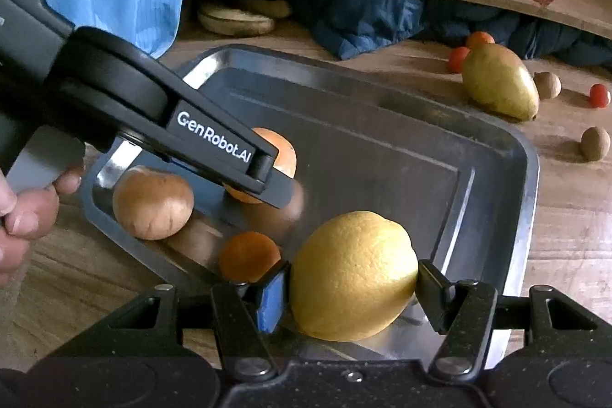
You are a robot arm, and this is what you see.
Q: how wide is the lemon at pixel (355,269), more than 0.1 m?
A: no
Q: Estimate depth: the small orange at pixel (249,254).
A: about 0.172 m
